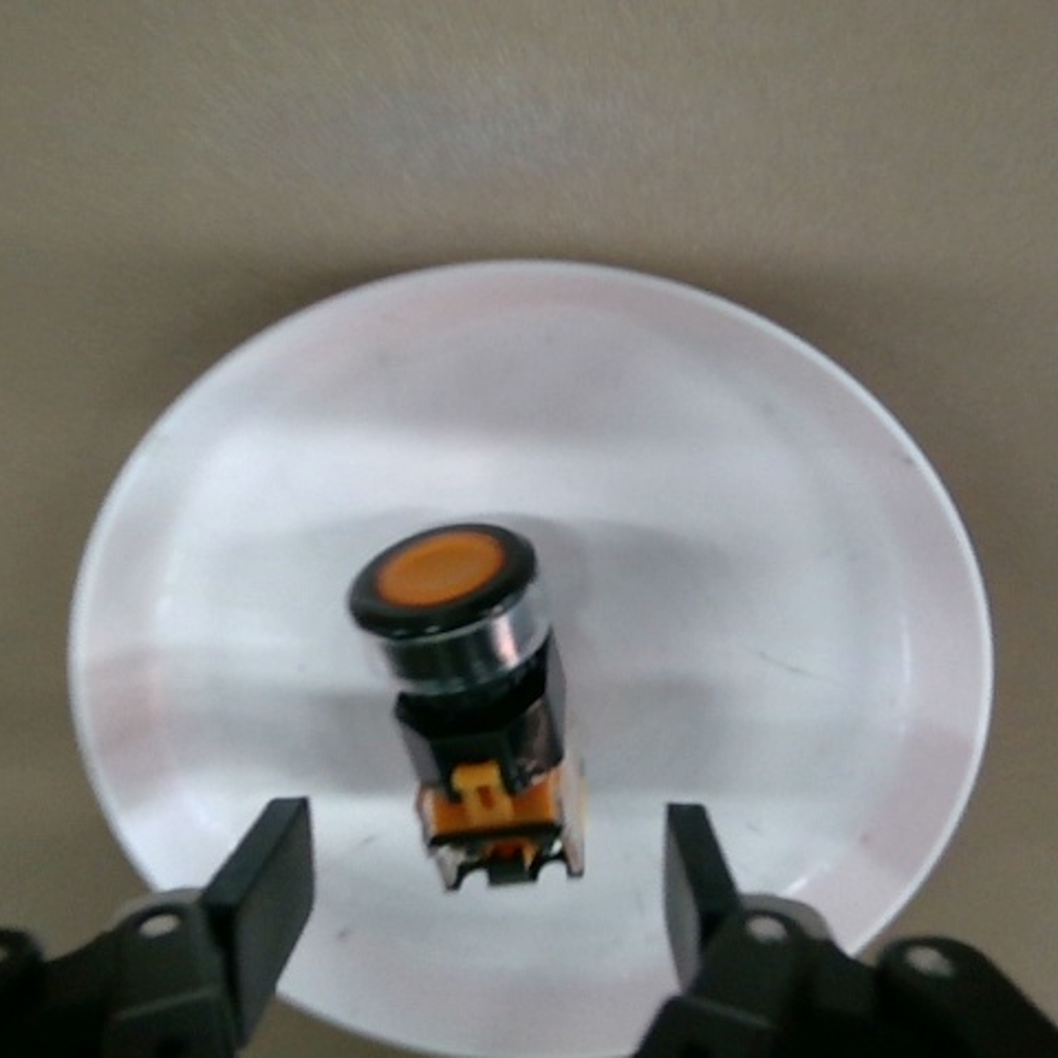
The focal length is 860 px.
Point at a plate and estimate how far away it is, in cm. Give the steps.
Pixel: (765, 508)
Edge pixels: (115, 834), (935, 475)
Apparent span = √((935 − 115)² + (834 − 475)²) = 895 px
Physical span ≈ 18.0 cm
Depth = focal length × physical span / apparent span = 860 × 18.0 / 895 = 17.3 cm
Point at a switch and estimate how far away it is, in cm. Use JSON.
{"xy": [468, 682], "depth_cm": 14.3}
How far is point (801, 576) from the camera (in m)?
0.17
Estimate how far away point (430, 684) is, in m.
0.14
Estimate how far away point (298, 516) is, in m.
0.17
